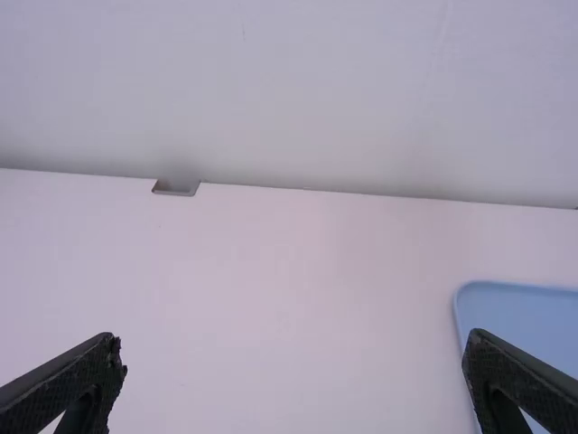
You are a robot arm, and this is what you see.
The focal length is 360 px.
> Depth estimate for point (198, 233), please. Reply in plain English.
The depth is 44.4 centimetres.
> what is distance of point (450, 126) to the camera
Reply in plain English.
It's roughly 42.2 centimetres from the lens.
> Work out how far point (378, 291) is from the camera's viewpoint. Reply in plain English.
Its depth is about 38.1 centimetres.
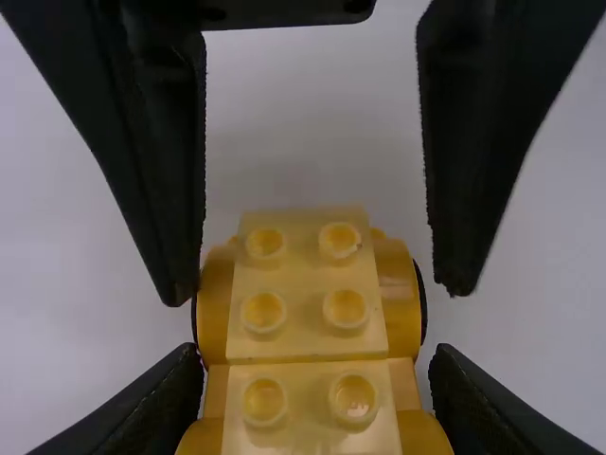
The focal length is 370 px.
> Depth estimate for point (298, 435), please. Reply in plain English.
The depth is 6.4 centimetres.
> what is distance of point (236, 128) to the camera
Reply in plain English.
It's roughly 18.1 centimetres from the lens.
> Work out how far point (256, 92) is from the camera's viewpoint. Reply in plain English.
Its depth is about 19.9 centimetres.
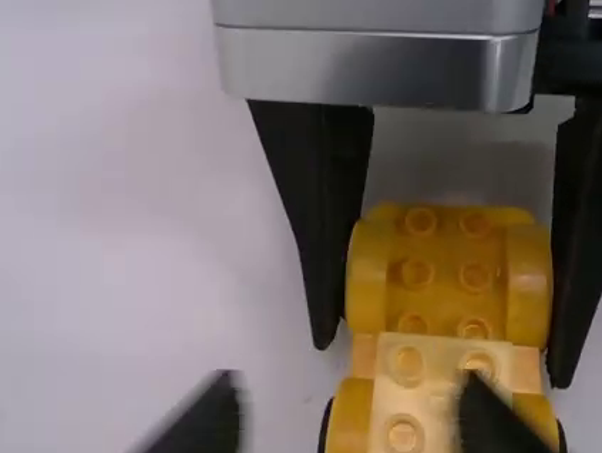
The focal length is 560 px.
> Depth estimate for point (222, 449), please. Reply in plain English.
The depth is 7.7 centimetres.
> what is distance of point (366, 294) to the camera
Reply in plain English.
It's roughly 14.7 centimetres from the lens.
> Work out how far point (356, 13) is from the camera's viewpoint. Reply in plain English.
Its depth is about 9.2 centimetres.
